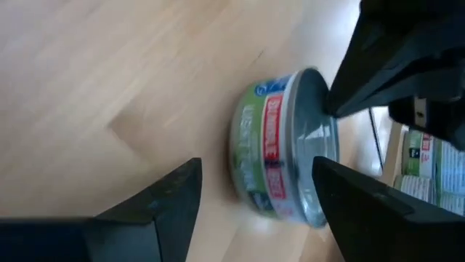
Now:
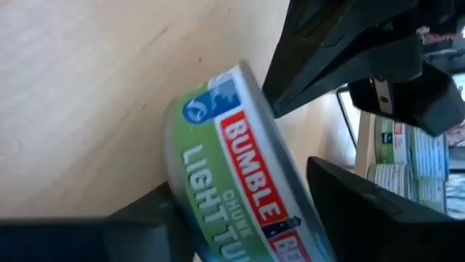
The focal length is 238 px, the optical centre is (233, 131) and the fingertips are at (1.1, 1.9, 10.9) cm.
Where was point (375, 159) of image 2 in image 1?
[401, 171]
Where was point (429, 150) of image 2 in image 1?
[454, 167]
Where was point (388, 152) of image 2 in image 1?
[414, 166]
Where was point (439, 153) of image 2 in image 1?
[464, 171]
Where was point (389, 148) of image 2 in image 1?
[416, 162]
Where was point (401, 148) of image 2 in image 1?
[427, 163]
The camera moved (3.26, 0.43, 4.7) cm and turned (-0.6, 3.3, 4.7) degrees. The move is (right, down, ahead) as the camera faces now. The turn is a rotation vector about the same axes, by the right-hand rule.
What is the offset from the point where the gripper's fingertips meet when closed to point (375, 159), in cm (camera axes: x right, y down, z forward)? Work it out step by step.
Same point in image 1: (401, 171)
Lens distortion: small
With the camera's turn undone = (401, 171) rotated by (0.6, -3.3, -4.7) degrees = (384, 154)
Disparity in x = 384 - 375 = 9 px, too small to triangulate
Estimated depth ≈ 25.8 cm
Right of the camera ≈ 15.6 cm
Down from the camera ≈ 3.1 cm
Offset = (right, down, depth) - fingertips = (15.6, 3.1, 25.8) - (1.1, 1.9, 10.9) = (14.5, 1.2, 14.9) cm
Between the fingers? no
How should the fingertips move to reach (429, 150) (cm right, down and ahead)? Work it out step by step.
Same point in image 1: (454, 167)
Lens distortion: small
With the camera's turn undone = (454, 167) rotated by (0.6, -3.3, -4.7) degrees = (431, 146)
Disparity in y = 146 - 150 = -4 px, too small to triangulate
Estimated depth ≈ 25.5 cm
Right of the camera ≈ 21.2 cm
Down from the camera ≈ 2.0 cm
Offset = (right, down, depth) - fingertips = (21.2, 2.0, 25.5) - (1.1, 1.9, 10.9) = (20.1, 0.1, 14.6) cm
Between the fingers? no
